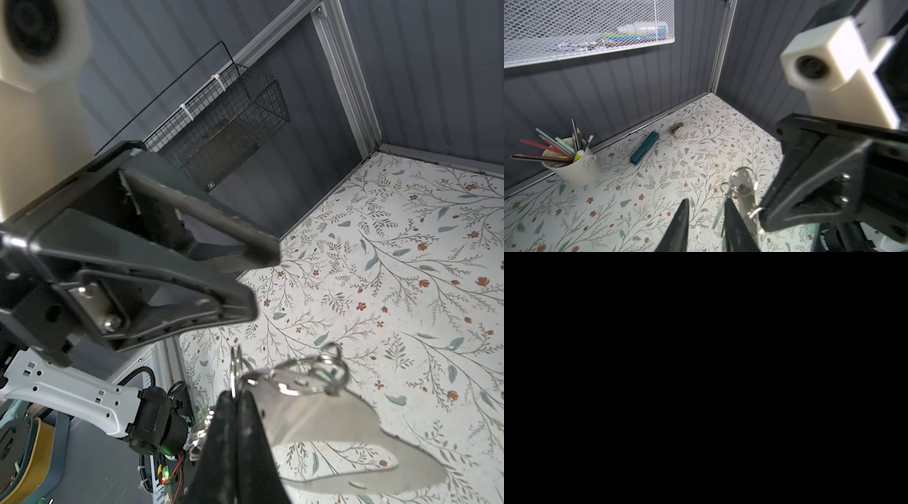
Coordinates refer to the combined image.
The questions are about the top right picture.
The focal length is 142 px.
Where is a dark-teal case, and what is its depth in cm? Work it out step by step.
Pixel: (645, 148)
Edges: (632, 162), (657, 132)
Apparent size = √((657 − 632)² + (162 − 132)²) = 39 px
Actual size ≈ 13.9 cm
Depth = focal length × actual size ÷ apparent size = 142 × 13.9 ÷ 39 = 50.6 cm
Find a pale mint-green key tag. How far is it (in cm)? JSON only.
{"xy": [716, 221], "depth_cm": 42.5}
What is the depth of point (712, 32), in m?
0.672
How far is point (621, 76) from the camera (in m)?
0.479
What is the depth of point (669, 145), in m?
0.587
